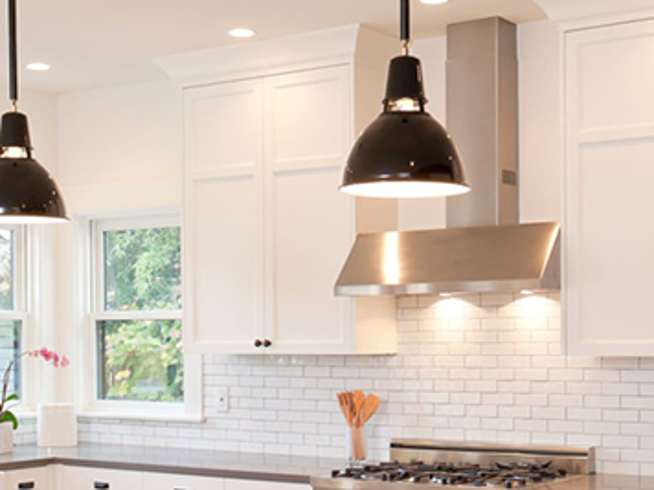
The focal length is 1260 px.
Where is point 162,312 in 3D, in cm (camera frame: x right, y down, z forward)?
(-83, 35, 637)

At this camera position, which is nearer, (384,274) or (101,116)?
(384,274)

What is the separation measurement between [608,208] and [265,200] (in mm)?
1506

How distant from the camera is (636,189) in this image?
15.7 feet

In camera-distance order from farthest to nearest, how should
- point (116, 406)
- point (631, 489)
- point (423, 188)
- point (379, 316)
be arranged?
point (116, 406)
point (379, 316)
point (631, 489)
point (423, 188)

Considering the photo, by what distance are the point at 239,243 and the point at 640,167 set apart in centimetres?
178

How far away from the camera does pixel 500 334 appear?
5.37m

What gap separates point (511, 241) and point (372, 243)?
0.59 m

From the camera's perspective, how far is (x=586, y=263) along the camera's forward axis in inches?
192

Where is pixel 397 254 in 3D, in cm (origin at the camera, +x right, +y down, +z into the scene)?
(28, 4, 519)

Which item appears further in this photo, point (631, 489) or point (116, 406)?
point (116, 406)

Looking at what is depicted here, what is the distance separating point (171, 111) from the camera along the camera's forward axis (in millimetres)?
6318

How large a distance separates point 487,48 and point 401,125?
95.7 inches

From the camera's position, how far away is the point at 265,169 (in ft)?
18.3

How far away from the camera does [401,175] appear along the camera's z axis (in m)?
2.83

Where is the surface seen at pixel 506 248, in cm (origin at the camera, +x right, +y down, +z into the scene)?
(69, 2, 499)

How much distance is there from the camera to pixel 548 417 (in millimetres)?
5236

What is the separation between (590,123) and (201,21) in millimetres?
1591

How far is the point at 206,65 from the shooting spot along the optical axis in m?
5.75

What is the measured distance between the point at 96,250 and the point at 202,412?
1.16m

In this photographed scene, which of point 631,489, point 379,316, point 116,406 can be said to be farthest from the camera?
point 116,406

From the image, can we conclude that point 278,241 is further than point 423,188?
Yes

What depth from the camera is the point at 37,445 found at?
6.32 m
